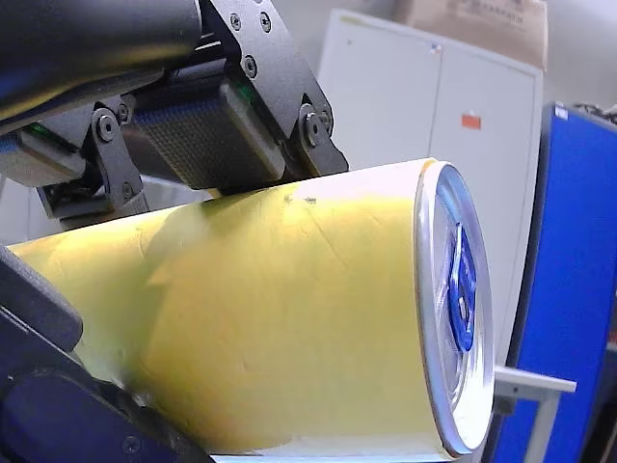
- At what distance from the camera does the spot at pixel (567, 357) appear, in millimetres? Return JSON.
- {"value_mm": 2155}
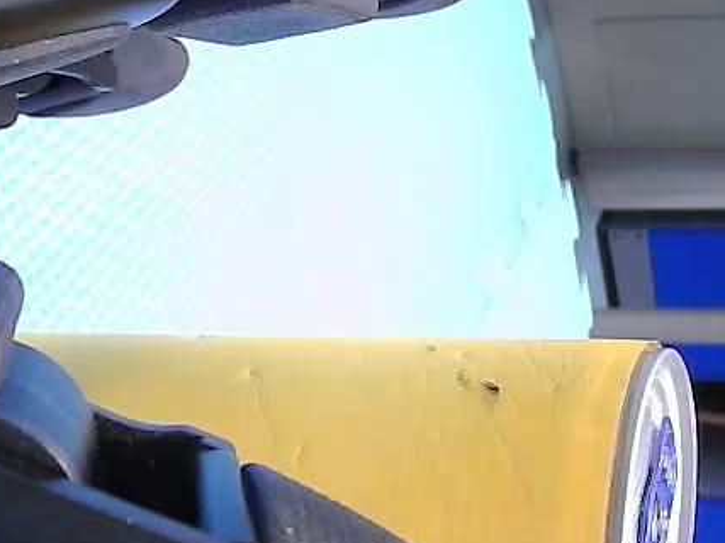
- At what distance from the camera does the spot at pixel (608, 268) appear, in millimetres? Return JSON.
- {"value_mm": 2548}
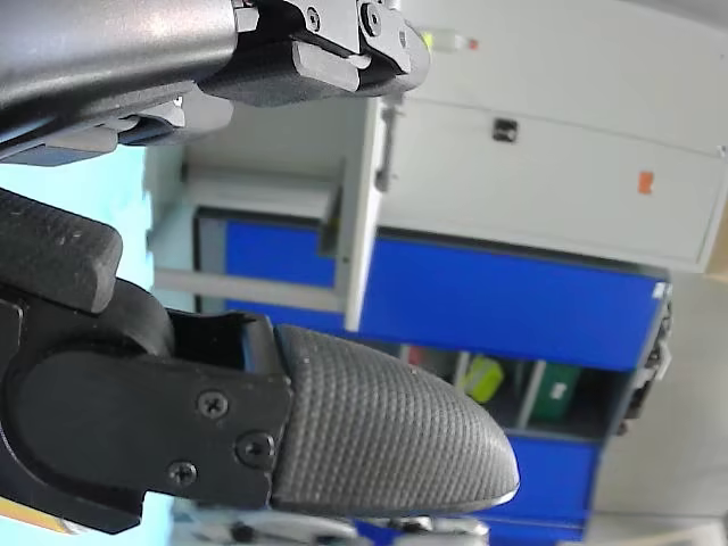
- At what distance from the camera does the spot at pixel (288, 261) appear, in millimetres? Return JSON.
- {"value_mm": 2552}
